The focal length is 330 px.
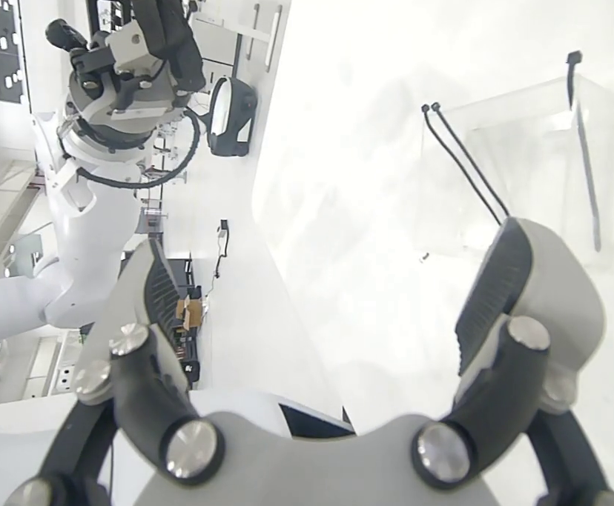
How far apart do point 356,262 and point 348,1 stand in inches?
12.22

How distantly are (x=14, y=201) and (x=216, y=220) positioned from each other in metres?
3.83

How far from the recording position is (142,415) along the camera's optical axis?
0.07 metres

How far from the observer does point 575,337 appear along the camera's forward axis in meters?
0.07

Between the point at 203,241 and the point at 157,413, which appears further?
the point at 203,241

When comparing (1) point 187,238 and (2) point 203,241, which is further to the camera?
(1) point 187,238

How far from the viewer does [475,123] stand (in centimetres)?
21.7

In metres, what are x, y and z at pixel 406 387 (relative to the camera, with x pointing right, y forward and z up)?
(0.084, 0.284, -0.110)

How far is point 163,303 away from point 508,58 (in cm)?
24.1

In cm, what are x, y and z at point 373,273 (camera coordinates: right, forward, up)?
(6.5, 32.4, -1.8)

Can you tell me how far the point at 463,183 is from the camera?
22.8cm

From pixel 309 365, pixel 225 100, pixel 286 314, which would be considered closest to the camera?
pixel 309 365

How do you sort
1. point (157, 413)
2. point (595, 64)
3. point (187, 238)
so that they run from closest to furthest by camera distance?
1. point (157, 413)
2. point (595, 64)
3. point (187, 238)

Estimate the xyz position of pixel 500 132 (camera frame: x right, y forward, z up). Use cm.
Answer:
(12.7, 20.1, 7.9)

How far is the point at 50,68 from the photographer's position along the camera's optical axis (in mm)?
5327

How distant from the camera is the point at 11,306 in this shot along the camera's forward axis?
460 millimetres

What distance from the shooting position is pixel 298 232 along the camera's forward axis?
1.580 ft

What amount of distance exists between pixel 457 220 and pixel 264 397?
0.36 metres

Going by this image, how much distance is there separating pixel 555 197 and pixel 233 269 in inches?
139.39

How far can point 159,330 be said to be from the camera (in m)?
0.09

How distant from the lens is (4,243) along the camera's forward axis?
5396 mm

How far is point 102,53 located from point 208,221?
4.47m

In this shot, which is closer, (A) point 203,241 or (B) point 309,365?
(B) point 309,365
